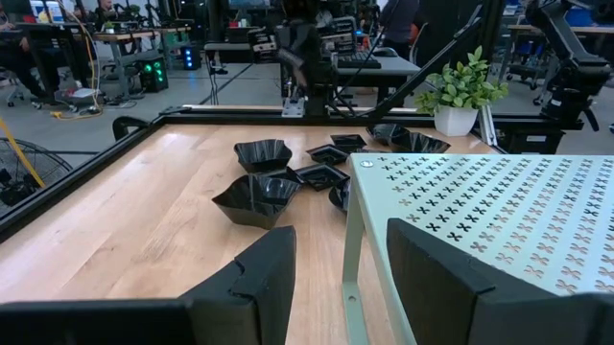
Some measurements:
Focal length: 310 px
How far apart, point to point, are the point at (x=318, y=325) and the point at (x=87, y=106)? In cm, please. 497 cm
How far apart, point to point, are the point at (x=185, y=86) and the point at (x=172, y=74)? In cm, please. 83 cm
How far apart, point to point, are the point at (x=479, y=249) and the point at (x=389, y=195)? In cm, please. 6 cm
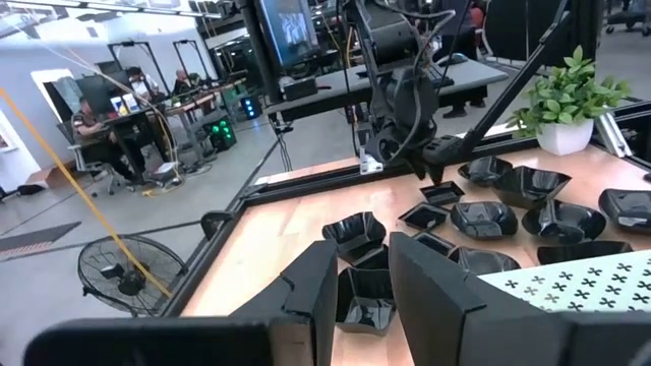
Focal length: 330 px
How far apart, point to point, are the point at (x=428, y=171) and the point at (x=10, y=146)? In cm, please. 702 cm
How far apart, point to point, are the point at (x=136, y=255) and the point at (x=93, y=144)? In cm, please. 377 cm
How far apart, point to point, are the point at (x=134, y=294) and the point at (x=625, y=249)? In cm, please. 196 cm
